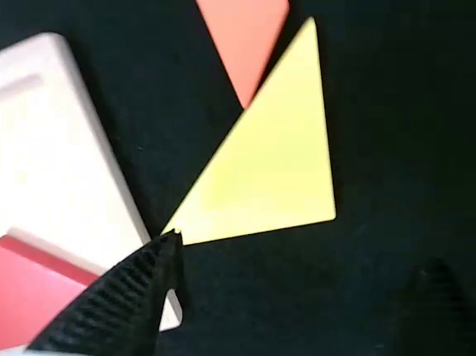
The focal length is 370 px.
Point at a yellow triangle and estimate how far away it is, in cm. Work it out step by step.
Location: (274, 164)
Opposite edges: (235, 124), (333, 191)
Apparent span = √((333 - 235)² + (191 - 124)²) = 119 px
Actual span ≈ 4.4 cm
Distance from the camera = focal length · actual span / apparent span = 370 · 4.4 / 119 = 13.7 cm
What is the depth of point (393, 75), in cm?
12.8
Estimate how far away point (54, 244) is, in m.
0.16
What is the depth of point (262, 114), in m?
0.13
